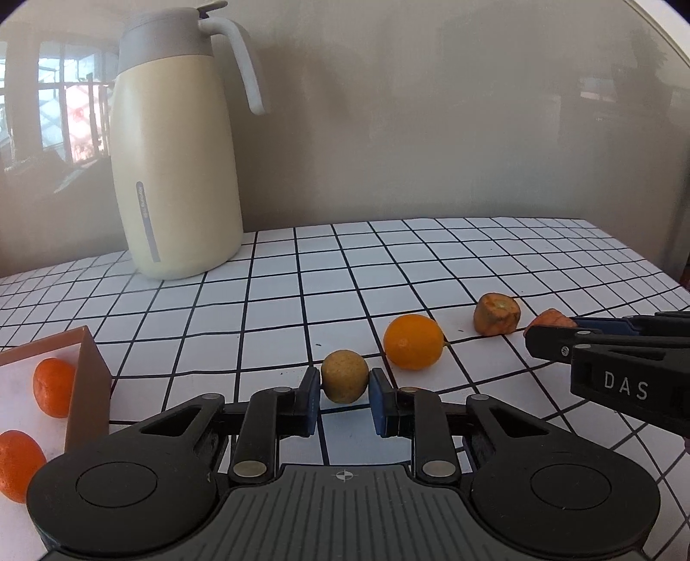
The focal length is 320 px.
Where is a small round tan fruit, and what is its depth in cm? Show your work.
Position in the image: (343, 369)
Opposite edges: (344, 349), (344, 403)
Size in the image = 403 − 349 = 54 px
Physical size ≈ 2.5 cm
Distance = focal length × physical size / size in the image = 320 × 2.5 / 54 = 14.8 cm
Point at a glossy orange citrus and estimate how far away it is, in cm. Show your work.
Position in the image: (413, 339)
Opposite edges: (383, 342), (443, 342)
Size in the image = 443 − 383 = 60 px
Physical size ≈ 3.6 cm
Distance = focal length × physical size / size in the image = 320 × 3.6 / 60 = 19.2 cm
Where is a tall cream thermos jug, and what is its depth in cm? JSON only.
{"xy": [171, 137], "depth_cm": 22.5}
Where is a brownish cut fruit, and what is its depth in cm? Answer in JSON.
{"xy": [497, 312], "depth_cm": 20.7}
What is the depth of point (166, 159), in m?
0.231
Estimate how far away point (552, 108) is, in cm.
37.9
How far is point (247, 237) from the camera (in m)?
0.370
